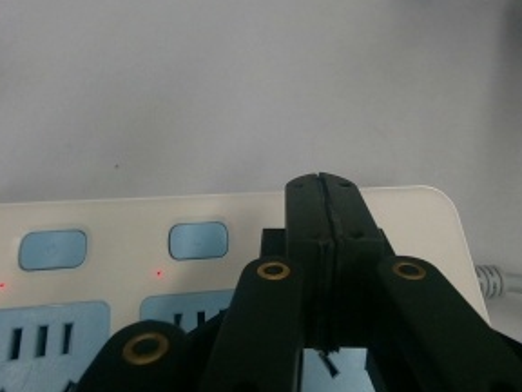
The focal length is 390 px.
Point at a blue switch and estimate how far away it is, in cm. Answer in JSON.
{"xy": [53, 249], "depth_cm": 11.6}
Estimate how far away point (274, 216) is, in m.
0.13
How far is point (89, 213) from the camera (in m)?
0.12
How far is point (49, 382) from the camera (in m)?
0.10
